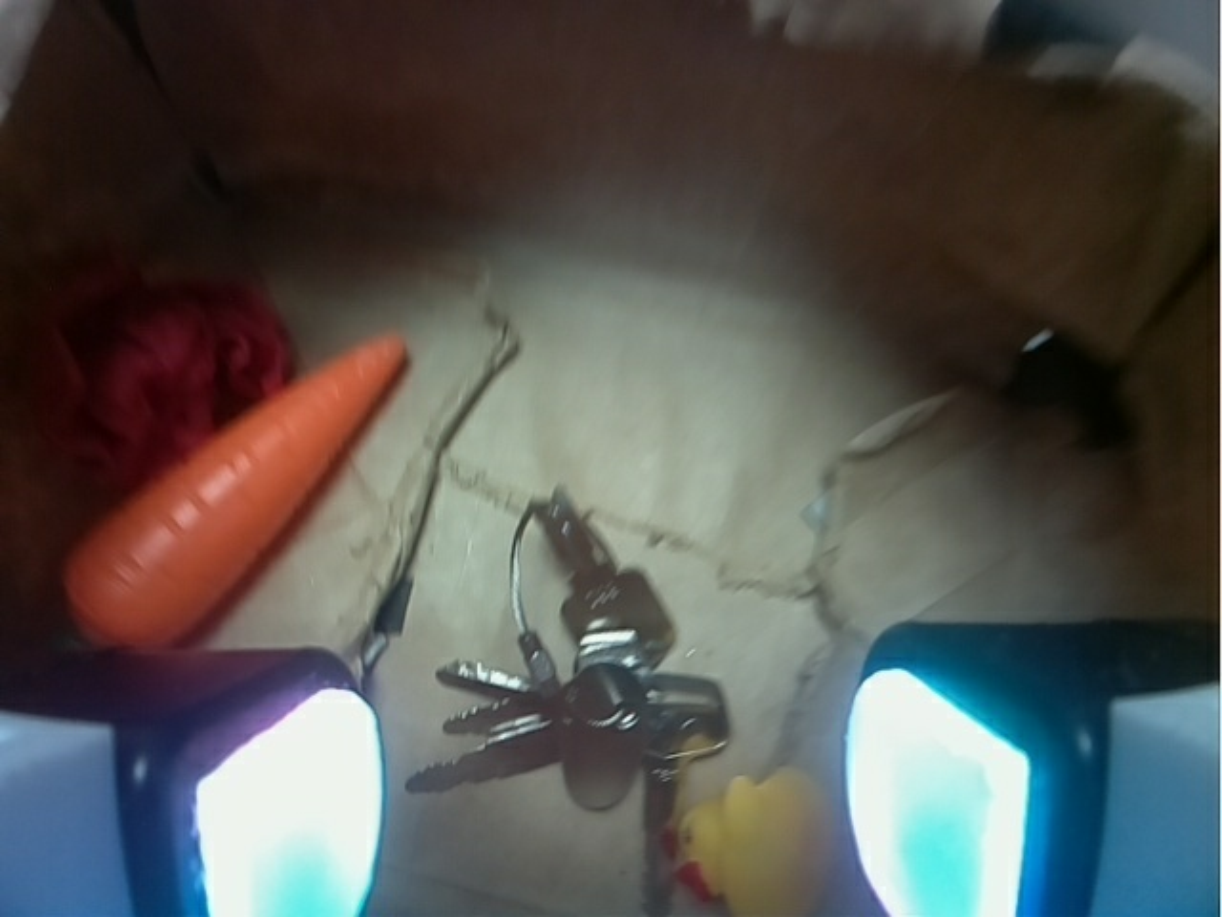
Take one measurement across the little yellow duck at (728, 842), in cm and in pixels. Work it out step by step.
Real size ≈ 2.9 cm
Edge pixels: (678, 842), (816, 842)
Size in pixels = 816 - 678 = 138 px
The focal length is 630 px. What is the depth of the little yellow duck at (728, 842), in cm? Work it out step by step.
Depth = focal length * real size / size in pixels = 630 * 2.9 / 138 = 13.2 cm
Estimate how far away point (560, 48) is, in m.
0.137
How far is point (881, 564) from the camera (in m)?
0.159
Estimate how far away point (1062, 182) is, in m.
0.097
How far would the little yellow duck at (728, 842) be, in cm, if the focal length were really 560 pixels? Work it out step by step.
Depth = focal length * real size / size in pixels = 560 * 2.9 / 138 = 11.8 cm
